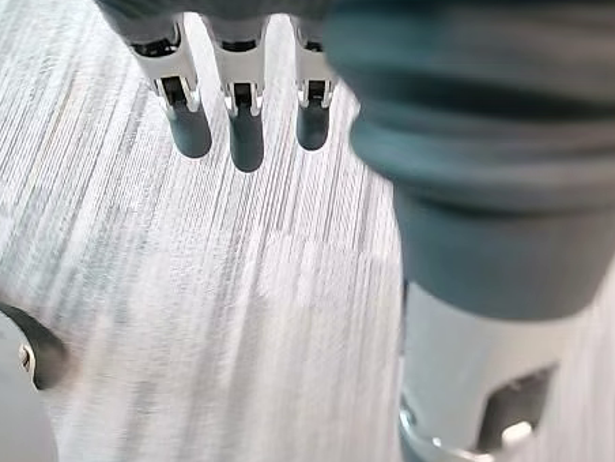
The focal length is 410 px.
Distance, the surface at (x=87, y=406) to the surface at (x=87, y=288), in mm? ~147 mm
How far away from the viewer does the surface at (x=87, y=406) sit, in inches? ~19.4 in
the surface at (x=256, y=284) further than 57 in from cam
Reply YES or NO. NO
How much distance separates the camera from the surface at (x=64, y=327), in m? ~0.501 m
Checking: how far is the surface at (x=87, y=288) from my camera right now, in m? ~0.520 m
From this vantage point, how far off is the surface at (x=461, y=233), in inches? ~2.6 in
